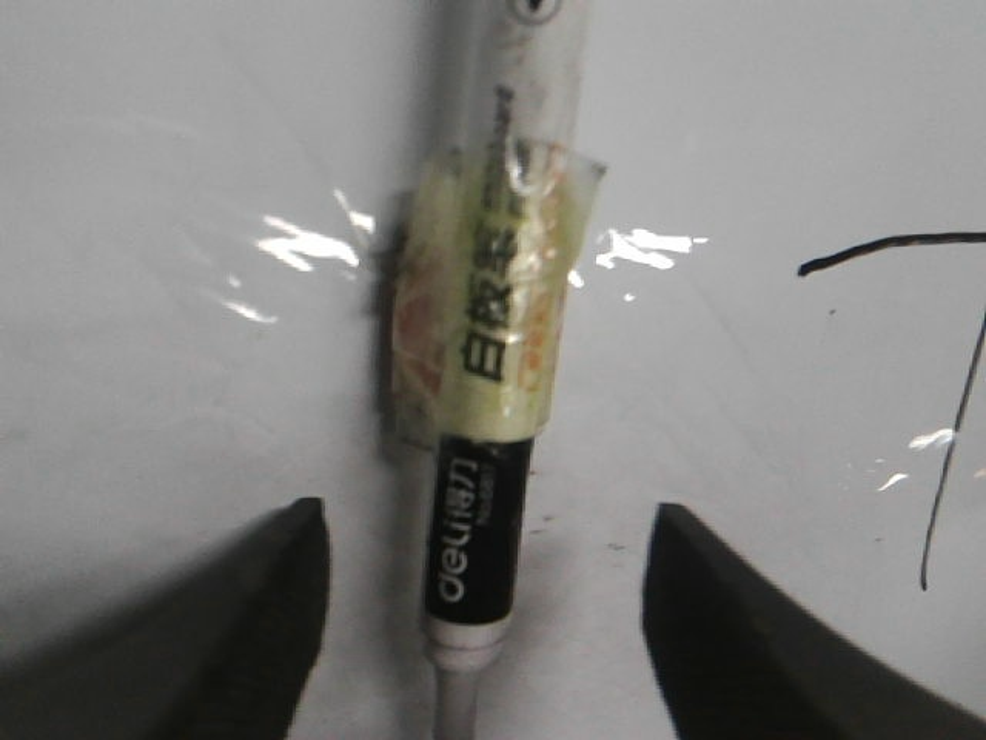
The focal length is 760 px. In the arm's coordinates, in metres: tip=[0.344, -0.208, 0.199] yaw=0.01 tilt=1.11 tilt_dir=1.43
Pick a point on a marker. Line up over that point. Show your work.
Marker: pixel (490, 387)
Where the gripper would land: (491, 555)
Gap right in the picture ≈ -0.010 m
Gap up in the picture ≈ 0.010 m
Picture right, in the arm's axes = (cos(yaw), sin(yaw)) = (cos(0.01), sin(0.01)) = (1.000, 0.010)
Picture up, in the arm's axes = (-sin(yaw), cos(yaw)) = (-0.010, 1.000)
Move = gap right × picture right + gap up × picture up = -0.010 × (1.000, 0.010) + 0.010 × (-0.010, 1.000) = (-0.010, 0.010) m
Target = tip + move = (0.344, -0.208) + (-0.010, 0.010) = (0.334, -0.198) m
Length of the move = √((-0.010)² + 0.010²) = 0.014 m
Lined up to begin with (within 0.02 m)? 0.014 < 0.02, so yes
